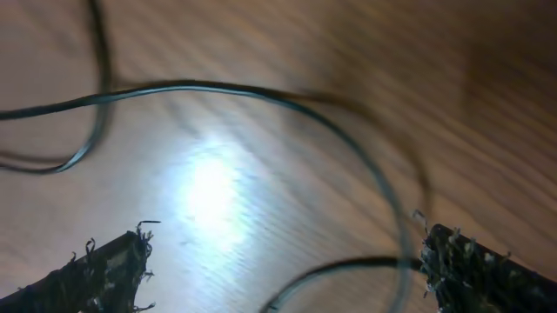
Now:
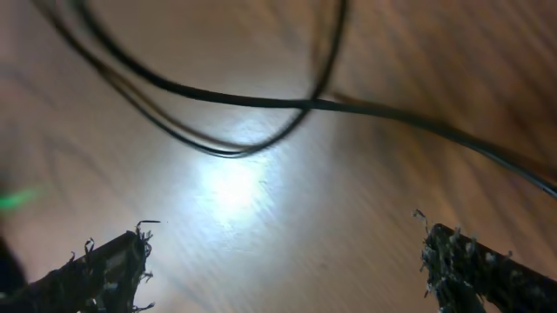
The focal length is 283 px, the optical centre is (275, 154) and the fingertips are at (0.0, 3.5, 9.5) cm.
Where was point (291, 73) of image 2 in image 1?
[79, 76]
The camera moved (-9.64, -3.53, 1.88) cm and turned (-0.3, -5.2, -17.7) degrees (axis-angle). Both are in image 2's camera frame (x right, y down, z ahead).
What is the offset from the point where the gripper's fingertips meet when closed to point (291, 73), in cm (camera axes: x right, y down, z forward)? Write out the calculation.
Same point in image 1: (79, 76)
Lens distortion: small
Corrected for the turn = (79, 76) rotated by (0.3, 5.2, 17.7) degrees = (145, 29)
Parallax in x = 145 − 291 = -146 px
Pixels from centre = 145 − 275 = -130 px
Depth = (focal length × move right − pixels from centre × move ahead) / parallax = (283 × (-9.64) − (-130) × 1.88) / (-146) = (-2728.12 − (-244.4)) / (-146) = -2483.72 / (-146) = 17.0 cm
Right of the camera = (x − centre x) × depth / focal length = (291 − 275) × 17.0 / 283 = 1.0 cm
Down from the camera = (y − centre y) × depth / focal length = (73 − 154) × 17.0 / 283 = -4.9 cm
Offset = (right, down, depth) − fingertips = (1.0, -4.9, 17.0) − (0.0, 3.5, 9.5) = (1.0, -8.4, 7.5) cm
Between the fingers? no
